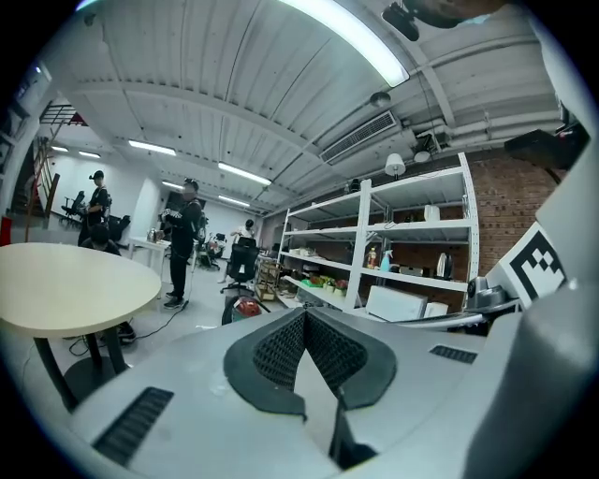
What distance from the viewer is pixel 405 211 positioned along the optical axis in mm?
1566

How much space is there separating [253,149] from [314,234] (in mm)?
2091

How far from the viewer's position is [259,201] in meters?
5.41

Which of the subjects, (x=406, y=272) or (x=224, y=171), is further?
(x=224, y=171)

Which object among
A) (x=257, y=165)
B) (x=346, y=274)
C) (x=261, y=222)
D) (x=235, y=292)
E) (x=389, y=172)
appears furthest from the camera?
(x=261, y=222)

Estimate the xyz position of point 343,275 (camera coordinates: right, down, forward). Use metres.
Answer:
(0.640, 0.596, 2.207)

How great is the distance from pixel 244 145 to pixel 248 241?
6.207 ft

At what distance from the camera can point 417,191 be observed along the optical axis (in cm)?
112.4

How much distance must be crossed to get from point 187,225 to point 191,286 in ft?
4.81

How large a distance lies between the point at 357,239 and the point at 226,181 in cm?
448.8

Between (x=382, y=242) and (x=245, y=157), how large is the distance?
123.72 inches

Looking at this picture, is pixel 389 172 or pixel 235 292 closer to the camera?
pixel 389 172

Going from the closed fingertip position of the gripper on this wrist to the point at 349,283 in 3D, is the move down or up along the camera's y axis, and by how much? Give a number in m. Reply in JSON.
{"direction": "down", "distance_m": 0.402}

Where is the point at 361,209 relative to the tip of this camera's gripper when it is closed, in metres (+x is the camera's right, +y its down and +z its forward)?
(0.615, -0.372, 1.325)

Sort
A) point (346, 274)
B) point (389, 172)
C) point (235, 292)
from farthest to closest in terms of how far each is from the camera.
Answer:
1. point (235, 292)
2. point (346, 274)
3. point (389, 172)

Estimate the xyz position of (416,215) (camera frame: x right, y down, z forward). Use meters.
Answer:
(1.145, -0.237, 1.211)

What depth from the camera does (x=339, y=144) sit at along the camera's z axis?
5.766 feet

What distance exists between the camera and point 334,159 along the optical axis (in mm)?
2095

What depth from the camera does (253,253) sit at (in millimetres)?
2522

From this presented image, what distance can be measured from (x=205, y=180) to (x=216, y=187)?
572 millimetres

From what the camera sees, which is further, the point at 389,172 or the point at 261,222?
the point at 261,222

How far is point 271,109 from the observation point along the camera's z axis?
60.64 inches

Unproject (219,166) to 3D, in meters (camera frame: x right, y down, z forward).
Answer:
(-1.724, -1.499, 2.472)

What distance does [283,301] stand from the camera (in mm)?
2382

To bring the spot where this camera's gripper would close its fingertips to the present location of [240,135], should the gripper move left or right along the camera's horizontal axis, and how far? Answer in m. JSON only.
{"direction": "left", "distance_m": 1.143}

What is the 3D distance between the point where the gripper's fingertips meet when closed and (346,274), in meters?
2.22

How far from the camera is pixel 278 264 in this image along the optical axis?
2943 millimetres
